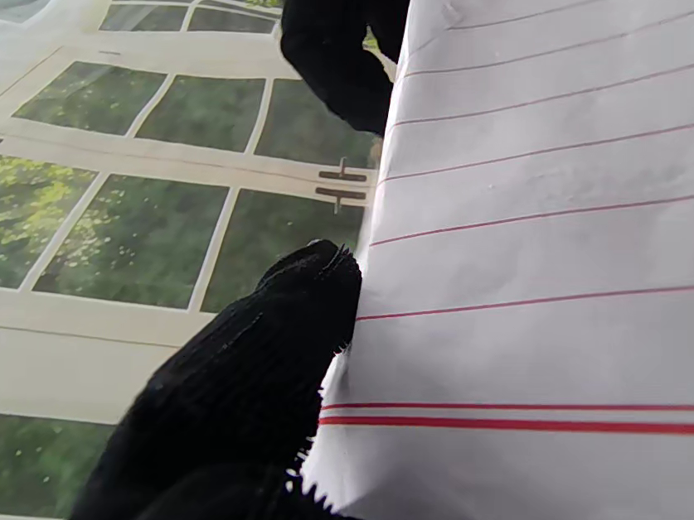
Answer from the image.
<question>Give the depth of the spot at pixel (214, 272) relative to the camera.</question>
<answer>Approx. 55.1 centimetres</answer>
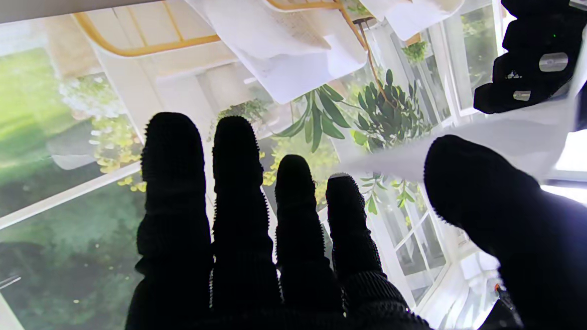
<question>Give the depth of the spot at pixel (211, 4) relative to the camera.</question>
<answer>Approx. 45.2 centimetres</answer>
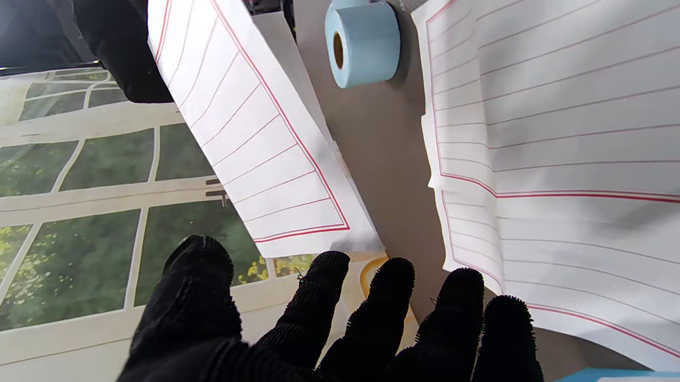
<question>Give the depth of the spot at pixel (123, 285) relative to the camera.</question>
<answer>Approx. 44.8 centimetres</answer>
